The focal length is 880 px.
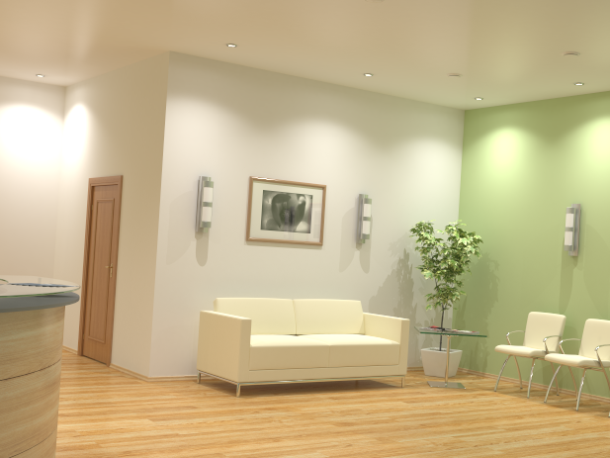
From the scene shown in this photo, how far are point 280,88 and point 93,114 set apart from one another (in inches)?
98.3

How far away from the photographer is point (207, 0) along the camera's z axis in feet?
23.1

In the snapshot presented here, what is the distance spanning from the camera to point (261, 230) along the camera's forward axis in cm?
963

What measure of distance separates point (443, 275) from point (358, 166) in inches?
65.3

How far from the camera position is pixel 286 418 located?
7.36m

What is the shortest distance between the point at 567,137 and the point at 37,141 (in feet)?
21.8

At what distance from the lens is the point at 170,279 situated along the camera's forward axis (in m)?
9.06

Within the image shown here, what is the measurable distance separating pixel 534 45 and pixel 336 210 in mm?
3316

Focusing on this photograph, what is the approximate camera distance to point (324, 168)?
10.1 meters

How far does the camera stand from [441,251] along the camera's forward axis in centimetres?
1036

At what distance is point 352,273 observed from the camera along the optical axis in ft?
33.8

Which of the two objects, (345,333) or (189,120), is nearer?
(189,120)

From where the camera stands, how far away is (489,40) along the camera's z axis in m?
7.58

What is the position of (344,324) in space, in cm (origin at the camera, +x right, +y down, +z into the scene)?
(44, 107, 974)

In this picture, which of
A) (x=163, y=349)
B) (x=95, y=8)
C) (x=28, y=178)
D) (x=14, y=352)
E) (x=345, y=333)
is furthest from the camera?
(x=28, y=178)

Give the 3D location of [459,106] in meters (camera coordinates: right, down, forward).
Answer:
(1.95, -1.55, 10.99)

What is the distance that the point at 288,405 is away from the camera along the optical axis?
8019 millimetres

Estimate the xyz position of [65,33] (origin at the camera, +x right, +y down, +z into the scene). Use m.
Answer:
(-2.28, -1.87, 8.59)

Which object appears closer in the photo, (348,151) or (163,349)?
(163,349)

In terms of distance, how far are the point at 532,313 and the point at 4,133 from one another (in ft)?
22.5

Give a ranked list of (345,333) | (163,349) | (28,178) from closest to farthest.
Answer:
1. (163,349)
2. (345,333)
3. (28,178)

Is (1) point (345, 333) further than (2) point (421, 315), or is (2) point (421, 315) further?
(2) point (421, 315)

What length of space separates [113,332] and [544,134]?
212 inches
